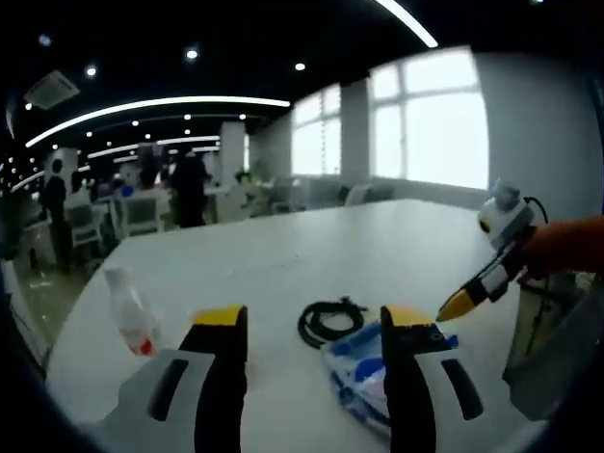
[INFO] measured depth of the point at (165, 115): 361 cm
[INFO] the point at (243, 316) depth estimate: 10 cm
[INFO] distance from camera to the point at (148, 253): 61 cm
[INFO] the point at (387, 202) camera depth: 162 cm
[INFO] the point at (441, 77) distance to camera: 153 cm
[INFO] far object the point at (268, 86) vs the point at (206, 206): the point at (268, 86)
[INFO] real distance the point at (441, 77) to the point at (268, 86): 339 cm
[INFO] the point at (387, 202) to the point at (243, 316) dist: 172 cm
